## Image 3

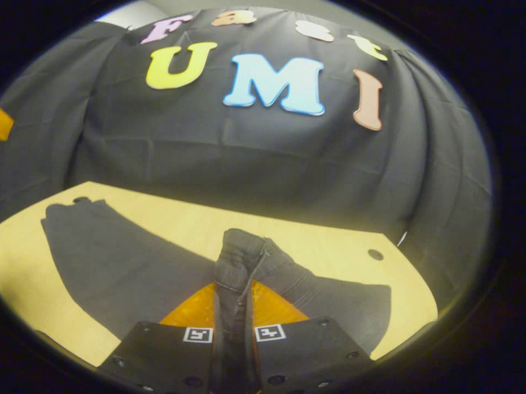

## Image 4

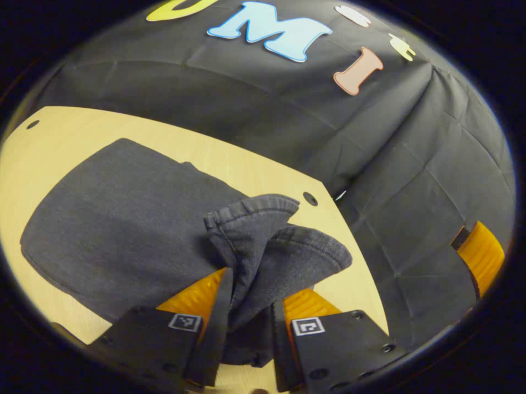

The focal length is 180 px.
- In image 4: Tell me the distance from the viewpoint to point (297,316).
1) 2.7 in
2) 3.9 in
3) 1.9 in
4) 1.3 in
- 1
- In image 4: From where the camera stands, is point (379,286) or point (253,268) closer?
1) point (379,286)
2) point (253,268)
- 2
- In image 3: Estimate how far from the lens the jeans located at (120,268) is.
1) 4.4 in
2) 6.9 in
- 2
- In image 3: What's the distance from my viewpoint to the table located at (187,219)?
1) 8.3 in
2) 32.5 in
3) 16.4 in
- 3
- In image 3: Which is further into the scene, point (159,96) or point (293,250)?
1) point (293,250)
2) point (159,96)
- 2
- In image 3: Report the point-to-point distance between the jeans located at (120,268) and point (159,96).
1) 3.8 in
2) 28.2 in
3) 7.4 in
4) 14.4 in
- 2
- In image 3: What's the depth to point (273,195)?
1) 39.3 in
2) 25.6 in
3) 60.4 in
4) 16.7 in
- 2
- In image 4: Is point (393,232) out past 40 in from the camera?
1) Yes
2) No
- 2
